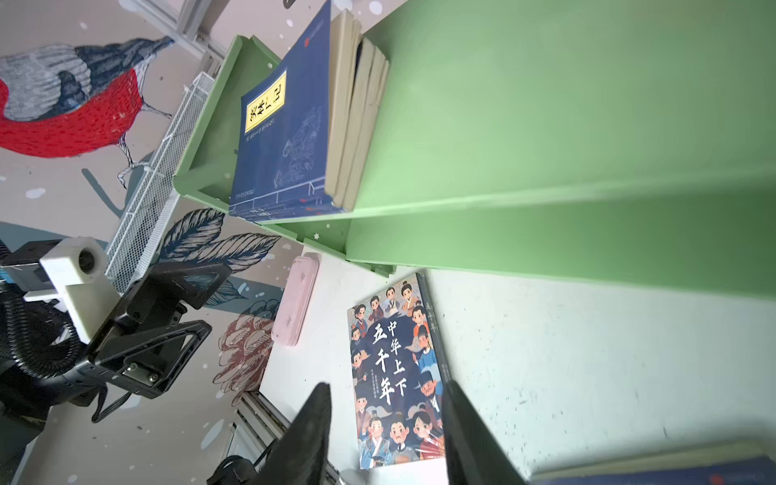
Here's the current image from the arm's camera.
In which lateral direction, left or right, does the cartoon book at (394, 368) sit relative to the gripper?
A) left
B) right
B)
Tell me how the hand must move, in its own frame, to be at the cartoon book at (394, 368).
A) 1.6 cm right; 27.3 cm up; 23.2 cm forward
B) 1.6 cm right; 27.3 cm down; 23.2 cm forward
B)
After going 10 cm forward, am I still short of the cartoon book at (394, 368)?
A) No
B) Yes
B)
